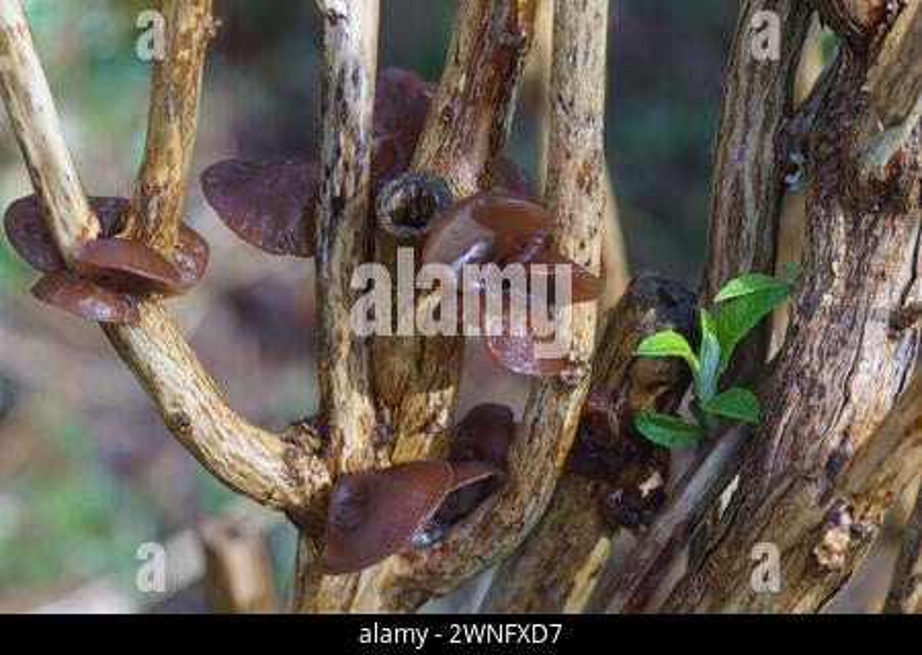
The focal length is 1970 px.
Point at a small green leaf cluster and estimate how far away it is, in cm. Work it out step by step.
Location: (714, 361)
Edge pixels: (664, 445), (789, 265)
Apparent size = √((789 - 664)² + (445 - 265)²) = 219 px
True size ≈ 5.8 cm
Distance from the camera = focal length · true size / apparent size = 1970 · 5.8 / 219 = 52.2 cm
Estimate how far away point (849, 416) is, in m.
0.500
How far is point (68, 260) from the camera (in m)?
0.509
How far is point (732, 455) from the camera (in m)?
0.533
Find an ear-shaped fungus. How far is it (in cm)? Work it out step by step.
Location: (398, 510)
Edge pixels: (324, 543), (496, 467)
Apparent size = √((496 - 324)² + (543 - 467)²) = 188 px
True size ≈ 5.0 cm
Distance from the camera = focal length · true size / apparent size = 1970 · 5.0 / 188 = 52.4 cm
